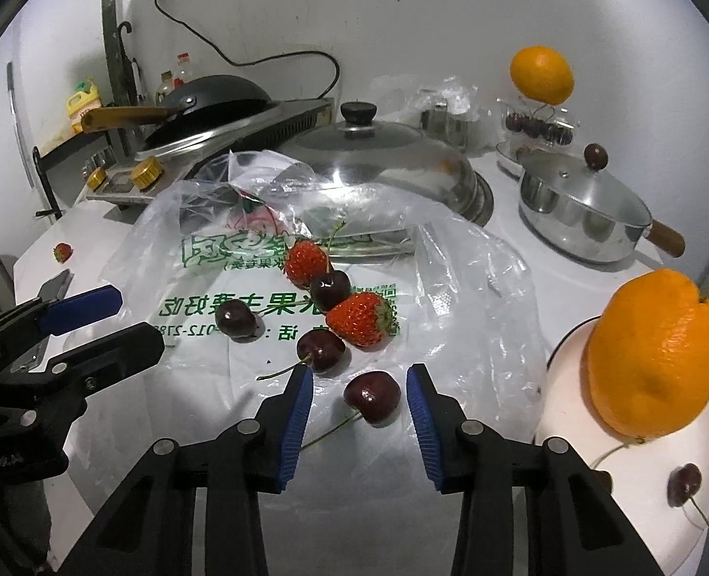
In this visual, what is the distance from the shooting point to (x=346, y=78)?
1.649ft

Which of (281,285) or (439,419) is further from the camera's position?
(281,285)

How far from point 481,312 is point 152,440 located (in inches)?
8.12

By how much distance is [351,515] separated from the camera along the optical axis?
0.357ft

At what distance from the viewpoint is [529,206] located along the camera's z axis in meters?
0.254

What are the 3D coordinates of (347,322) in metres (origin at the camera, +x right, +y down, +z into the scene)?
(-0.004, 0.020, 0.168)

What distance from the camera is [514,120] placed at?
0.328 metres

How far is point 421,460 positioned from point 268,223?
20.9 centimetres

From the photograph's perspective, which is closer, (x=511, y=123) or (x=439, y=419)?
(x=439, y=419)

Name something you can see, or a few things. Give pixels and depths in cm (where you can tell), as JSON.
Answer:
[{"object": "steel pot", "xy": [583, 211], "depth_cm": 19.5}, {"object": "cherry", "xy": [683, 484]}, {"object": "wok", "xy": [210, 106], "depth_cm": 39.8}, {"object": "lone strawberry", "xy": [62, 252]}, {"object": "pan lid", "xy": [377, 163], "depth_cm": 26.6}, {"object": "white plate", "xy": [574, 411], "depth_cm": 12.4}]

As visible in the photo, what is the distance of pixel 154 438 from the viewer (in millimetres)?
133

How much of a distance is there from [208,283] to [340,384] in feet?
0.503

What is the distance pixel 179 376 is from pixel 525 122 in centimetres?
48.9

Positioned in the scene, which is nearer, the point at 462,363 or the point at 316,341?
the point at 462,363

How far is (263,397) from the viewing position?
16.0 cm

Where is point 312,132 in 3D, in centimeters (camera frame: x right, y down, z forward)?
(-5.2, -19.1, 32.3)

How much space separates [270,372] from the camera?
0.567ft

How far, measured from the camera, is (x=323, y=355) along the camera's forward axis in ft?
0.525
